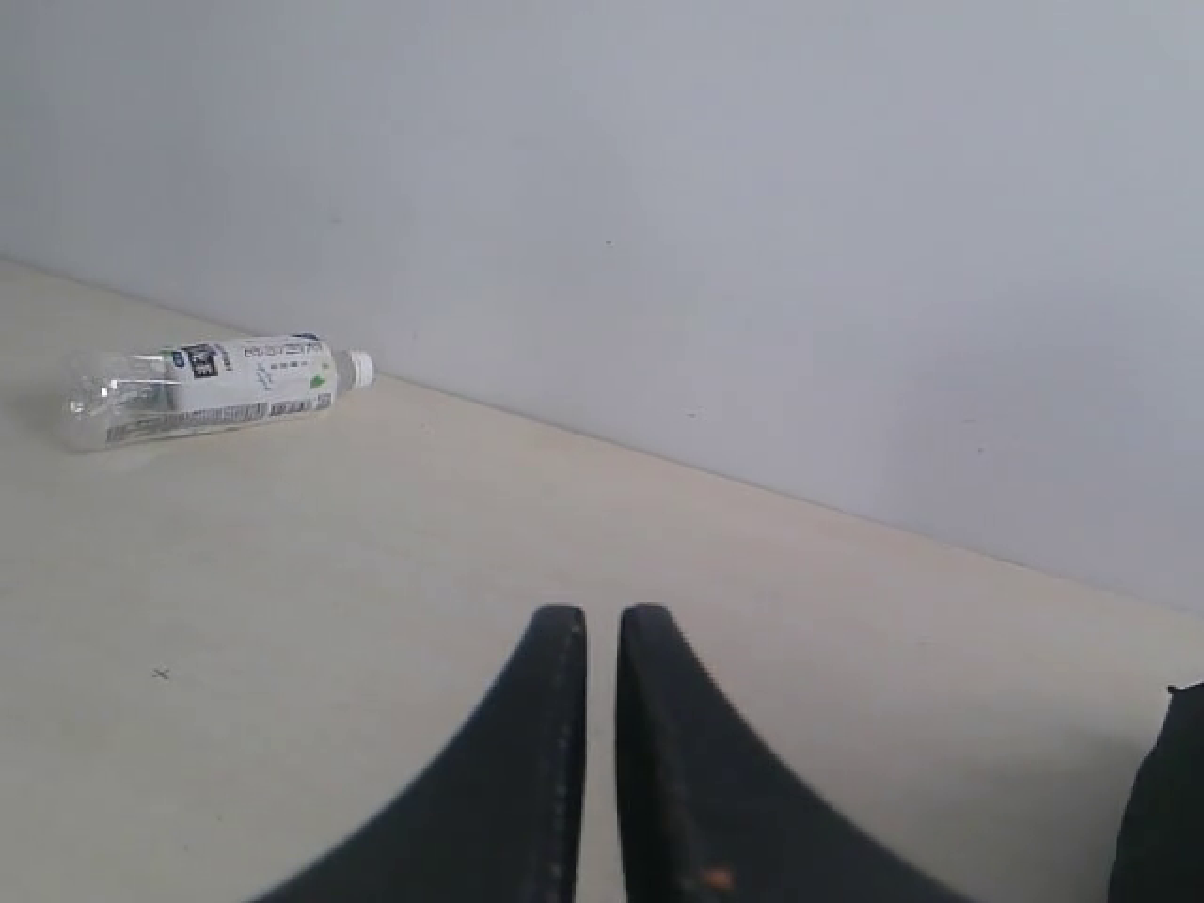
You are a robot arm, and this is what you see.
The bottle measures 63 mm across.
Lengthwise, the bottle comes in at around 224 mm.
